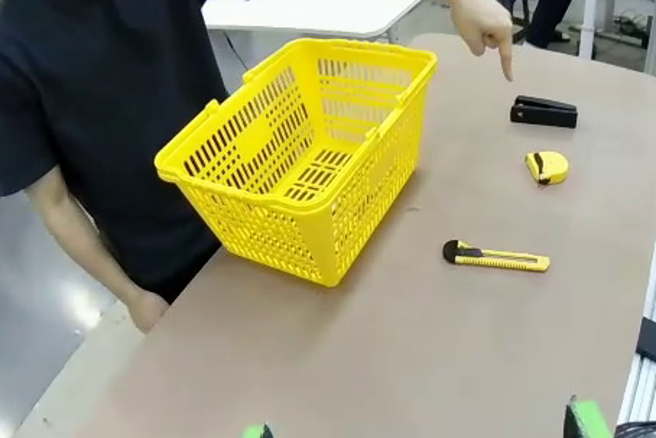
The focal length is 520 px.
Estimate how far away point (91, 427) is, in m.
0.583
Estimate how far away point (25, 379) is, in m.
1.678
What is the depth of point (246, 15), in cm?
140.6
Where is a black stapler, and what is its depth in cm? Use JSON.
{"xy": [544, 112], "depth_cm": 86.9}
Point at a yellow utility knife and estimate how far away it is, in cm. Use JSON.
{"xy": [494, 259], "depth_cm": 68.7}
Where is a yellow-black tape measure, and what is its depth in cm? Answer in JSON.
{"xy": [549, 165], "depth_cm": 78.1}
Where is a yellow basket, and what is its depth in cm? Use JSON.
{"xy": [299, 151], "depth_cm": 85.2}
